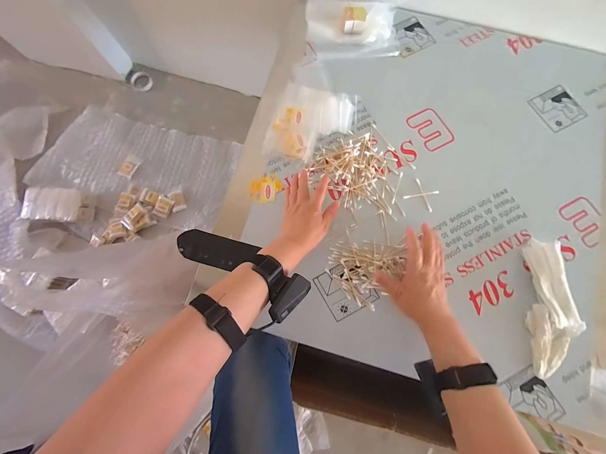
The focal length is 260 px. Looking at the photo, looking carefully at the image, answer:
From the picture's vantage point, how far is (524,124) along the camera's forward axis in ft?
1.782

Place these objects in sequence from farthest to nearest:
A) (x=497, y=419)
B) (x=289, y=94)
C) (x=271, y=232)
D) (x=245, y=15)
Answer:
1. (x=245, y=15)
2. (x=289, y=94)
3. (x=271, y=232)
4. (x=497, y=419)

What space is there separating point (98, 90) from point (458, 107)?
1357 mm

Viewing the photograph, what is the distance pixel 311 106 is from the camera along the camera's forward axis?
1.786 ft

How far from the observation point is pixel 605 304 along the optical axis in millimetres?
463

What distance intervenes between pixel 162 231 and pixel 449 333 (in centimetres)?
95.1

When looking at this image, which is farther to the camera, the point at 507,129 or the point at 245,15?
the point at 245,15

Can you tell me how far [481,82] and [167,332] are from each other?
745 mm

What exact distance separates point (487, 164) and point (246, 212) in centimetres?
50.5

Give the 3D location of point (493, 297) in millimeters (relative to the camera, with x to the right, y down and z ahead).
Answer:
(351, 129, 473)

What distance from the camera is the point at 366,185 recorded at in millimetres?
516

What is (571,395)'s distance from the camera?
43.8cm

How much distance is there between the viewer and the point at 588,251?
1.595 feet

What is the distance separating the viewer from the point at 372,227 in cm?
50.1

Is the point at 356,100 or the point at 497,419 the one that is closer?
the point at 497,419

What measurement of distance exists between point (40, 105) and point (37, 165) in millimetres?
255

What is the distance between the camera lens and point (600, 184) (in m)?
0.514

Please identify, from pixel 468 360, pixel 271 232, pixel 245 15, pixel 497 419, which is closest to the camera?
pixel 497 419

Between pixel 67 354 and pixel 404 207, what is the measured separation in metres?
0.729

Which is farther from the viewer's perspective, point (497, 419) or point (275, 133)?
point (275, 133)

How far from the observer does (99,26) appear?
935 millimetres

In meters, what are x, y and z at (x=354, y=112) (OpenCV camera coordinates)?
(0.111, -0.246, 0.551)

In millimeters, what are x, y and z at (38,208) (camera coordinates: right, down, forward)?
(-912, -65, 884)
